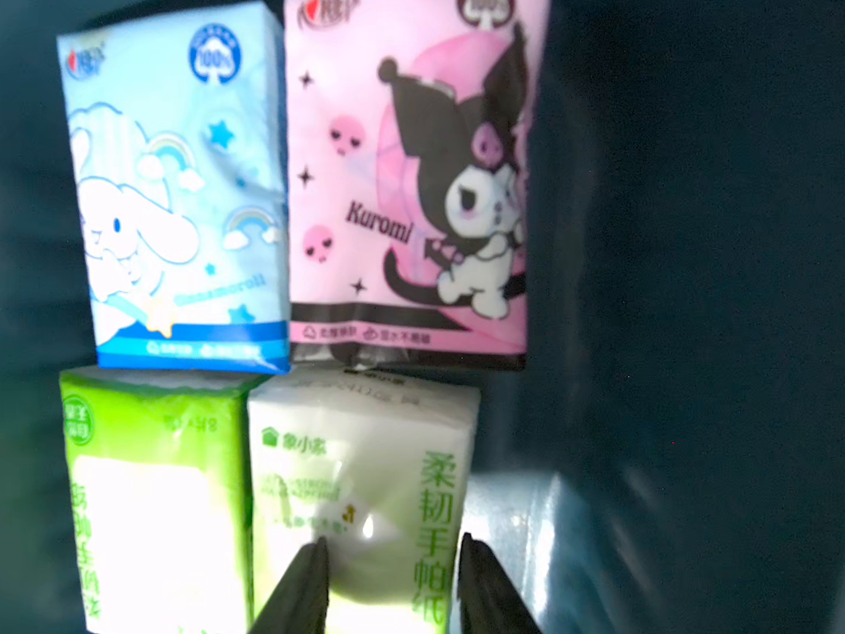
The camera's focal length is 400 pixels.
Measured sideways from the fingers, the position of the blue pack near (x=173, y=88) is 46mm left.
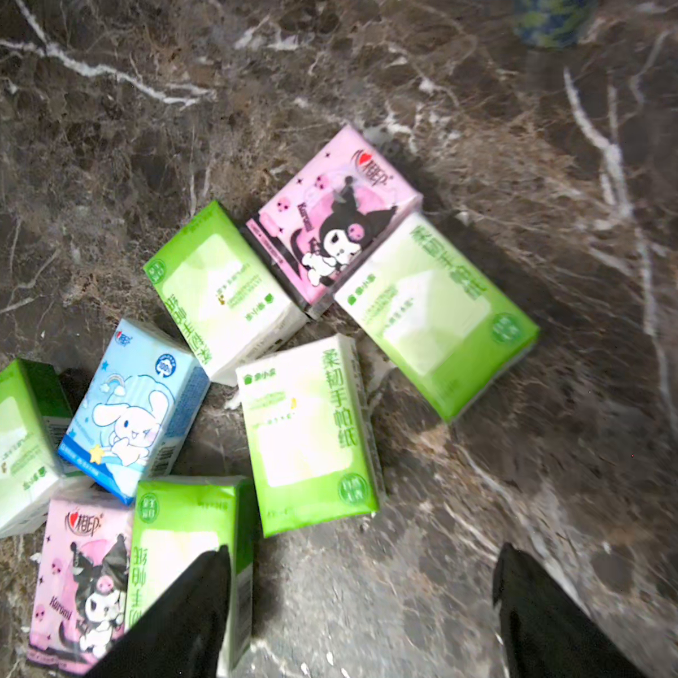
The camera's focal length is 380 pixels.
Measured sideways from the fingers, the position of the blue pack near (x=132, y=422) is 112mm left.
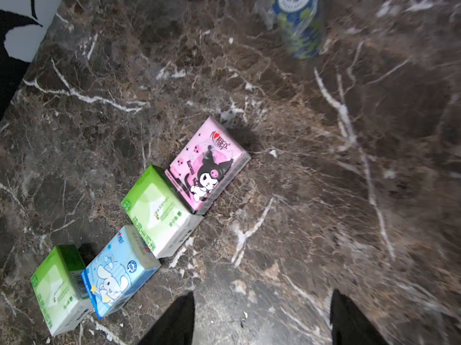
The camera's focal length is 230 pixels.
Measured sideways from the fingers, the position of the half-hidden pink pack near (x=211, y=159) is 45mm left.
